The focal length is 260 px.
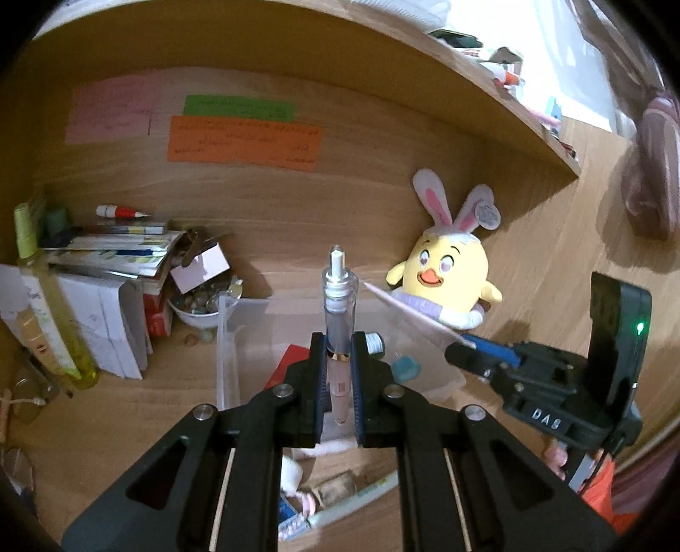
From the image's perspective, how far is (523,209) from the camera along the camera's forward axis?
357mm

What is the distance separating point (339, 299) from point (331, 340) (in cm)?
2.2

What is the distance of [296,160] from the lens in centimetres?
33.5

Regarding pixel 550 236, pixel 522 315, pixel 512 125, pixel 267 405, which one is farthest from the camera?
pixel 522 315

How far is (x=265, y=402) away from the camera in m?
0.074

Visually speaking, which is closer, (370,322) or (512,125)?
(512,125)

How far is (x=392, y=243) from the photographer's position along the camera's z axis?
0.477 m

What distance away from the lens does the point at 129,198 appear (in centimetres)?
25.9

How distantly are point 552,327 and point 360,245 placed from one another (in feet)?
1.189

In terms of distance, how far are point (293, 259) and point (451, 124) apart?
0.358m

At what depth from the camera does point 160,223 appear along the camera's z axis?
0.268 metres

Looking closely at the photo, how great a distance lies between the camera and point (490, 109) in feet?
0.606

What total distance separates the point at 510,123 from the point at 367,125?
20.7 cm

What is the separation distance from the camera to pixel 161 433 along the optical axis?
186mm

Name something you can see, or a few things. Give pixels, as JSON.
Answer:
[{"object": "slim clear pump bottle", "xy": [337, 305]}, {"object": "clear plastic bin", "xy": [237, 339]}]

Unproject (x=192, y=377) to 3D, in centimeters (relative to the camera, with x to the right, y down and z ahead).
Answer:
(-17.6, 12.3, 25.9)

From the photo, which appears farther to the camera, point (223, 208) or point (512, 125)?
point (223, 208)

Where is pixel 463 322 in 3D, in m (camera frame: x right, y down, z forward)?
(0.192, 0.073, 0.367)
